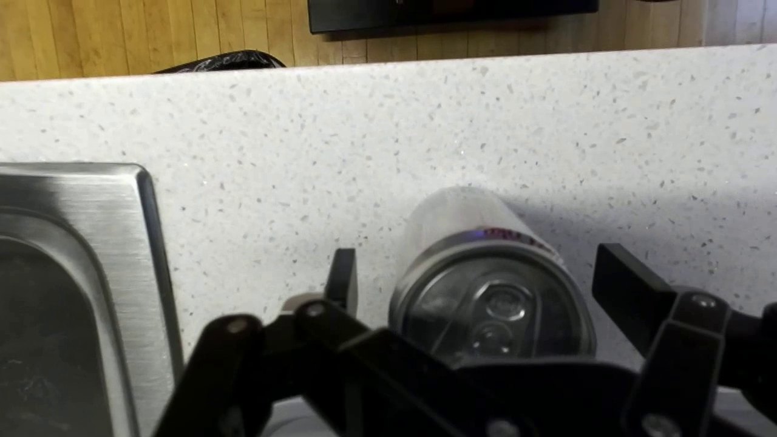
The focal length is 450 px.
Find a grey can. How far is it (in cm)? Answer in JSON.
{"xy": [487, 298], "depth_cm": 12.0}
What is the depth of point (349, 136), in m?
0.211
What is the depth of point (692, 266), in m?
0.213
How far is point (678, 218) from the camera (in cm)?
20.9
